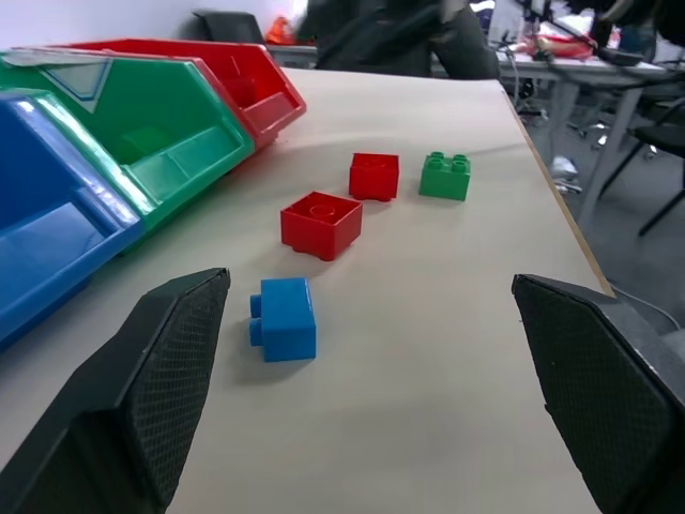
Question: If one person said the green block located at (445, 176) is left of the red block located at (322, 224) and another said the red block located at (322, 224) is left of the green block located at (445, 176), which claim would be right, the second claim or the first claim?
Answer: the second claim

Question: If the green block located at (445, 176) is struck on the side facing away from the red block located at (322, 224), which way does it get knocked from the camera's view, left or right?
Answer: left

